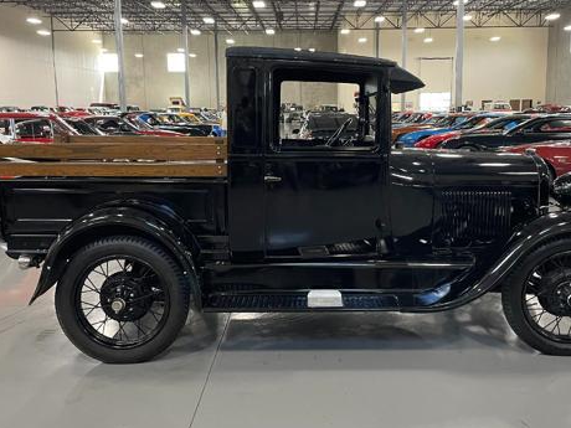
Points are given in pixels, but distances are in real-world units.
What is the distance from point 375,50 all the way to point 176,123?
69.8 feet

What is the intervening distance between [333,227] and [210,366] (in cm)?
117

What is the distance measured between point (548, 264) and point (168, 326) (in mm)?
2531

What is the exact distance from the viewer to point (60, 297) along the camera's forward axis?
3.20 m

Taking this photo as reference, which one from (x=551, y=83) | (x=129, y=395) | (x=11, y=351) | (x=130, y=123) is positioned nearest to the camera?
(x=129, y=395)

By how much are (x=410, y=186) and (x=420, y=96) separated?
33.8 meters

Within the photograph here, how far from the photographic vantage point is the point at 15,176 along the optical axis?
10.8ft

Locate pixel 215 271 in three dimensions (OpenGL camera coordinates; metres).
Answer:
(-0.45, -0.37, -3.29)

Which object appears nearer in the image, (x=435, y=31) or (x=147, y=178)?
(x=147, y=178)

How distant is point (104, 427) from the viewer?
8.75ft

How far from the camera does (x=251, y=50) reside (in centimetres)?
313

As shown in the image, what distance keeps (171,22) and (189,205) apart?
118 feet

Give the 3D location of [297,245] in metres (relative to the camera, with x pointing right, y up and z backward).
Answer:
(0.08, -0.20, -3.28)

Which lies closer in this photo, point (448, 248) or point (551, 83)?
point (448, 248)

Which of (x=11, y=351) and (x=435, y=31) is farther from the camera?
(x=435, y=31)

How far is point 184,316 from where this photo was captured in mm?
3206

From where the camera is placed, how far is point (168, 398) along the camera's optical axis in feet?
9.48

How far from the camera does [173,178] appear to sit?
10.6 ft

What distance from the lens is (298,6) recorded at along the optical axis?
30.7 meters

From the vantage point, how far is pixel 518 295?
10.3ft

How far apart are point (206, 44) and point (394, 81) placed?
39.2m

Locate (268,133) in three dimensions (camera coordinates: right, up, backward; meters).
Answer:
(-0.10, 0.50, -3.11)

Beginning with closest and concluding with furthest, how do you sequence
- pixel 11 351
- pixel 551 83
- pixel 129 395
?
pixel 129 395
pixel 11 351
pixel 551 83
